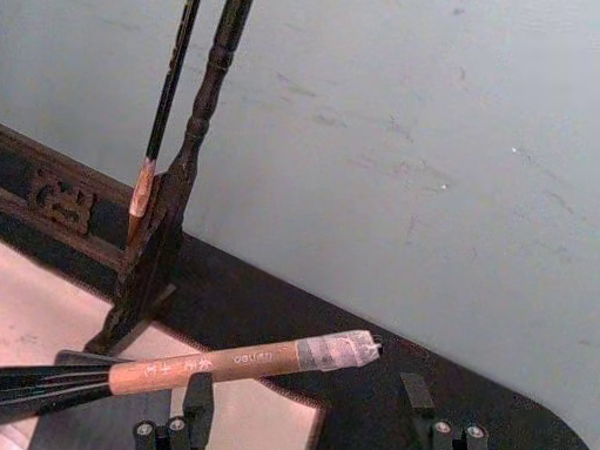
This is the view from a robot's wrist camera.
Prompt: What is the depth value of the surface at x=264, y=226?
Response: Approx. 0.468 m

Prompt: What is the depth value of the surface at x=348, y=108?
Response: Approx. 0.413 m

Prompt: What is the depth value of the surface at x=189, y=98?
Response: Approx. 0.445 m

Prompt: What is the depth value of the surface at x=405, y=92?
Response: Approx. 0.398 m

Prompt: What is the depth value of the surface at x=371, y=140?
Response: Approx. 0.417 m

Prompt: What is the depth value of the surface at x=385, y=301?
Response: Approx. 0.464 m

